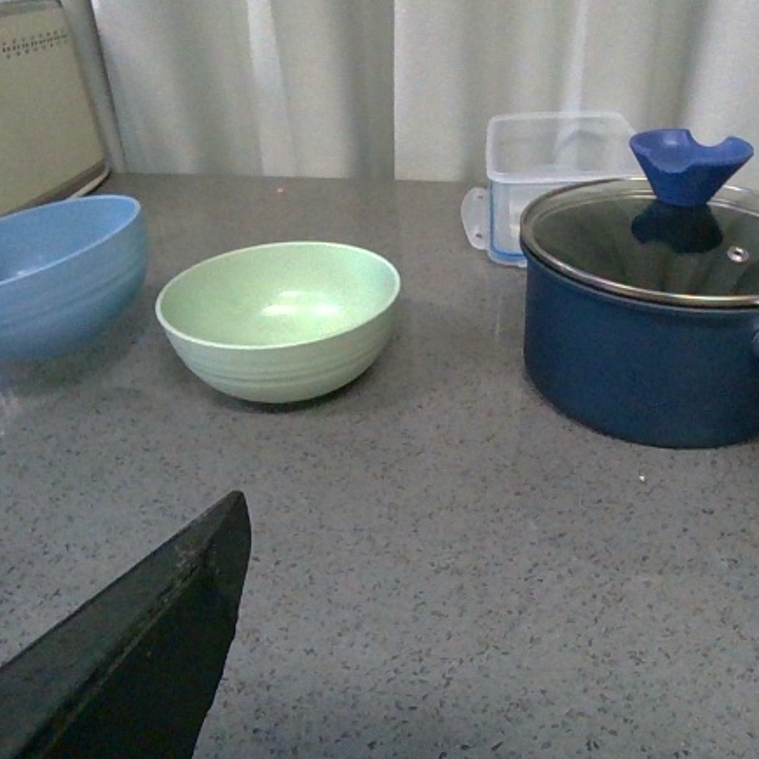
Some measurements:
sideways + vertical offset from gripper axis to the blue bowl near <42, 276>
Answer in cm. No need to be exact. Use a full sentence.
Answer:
The gripper should go 22 cm to the left and 7 cm down.
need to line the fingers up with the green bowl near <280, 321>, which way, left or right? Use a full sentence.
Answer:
Measured against the claw, the green bowl near <280, 321> lies left.
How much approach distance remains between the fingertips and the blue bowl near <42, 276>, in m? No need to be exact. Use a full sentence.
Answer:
In the gripper's forward direction, the gap from the tips to the blue bowl near <42, 276> measures 0.24 m.
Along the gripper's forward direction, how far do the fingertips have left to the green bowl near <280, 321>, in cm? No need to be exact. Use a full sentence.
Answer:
The approach depth from the fingertips to the green bowl near <280, 321> is about 32 cm.
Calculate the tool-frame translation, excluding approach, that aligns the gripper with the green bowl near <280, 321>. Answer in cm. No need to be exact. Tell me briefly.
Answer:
Shift 13 cm to the left and 14 cm down.
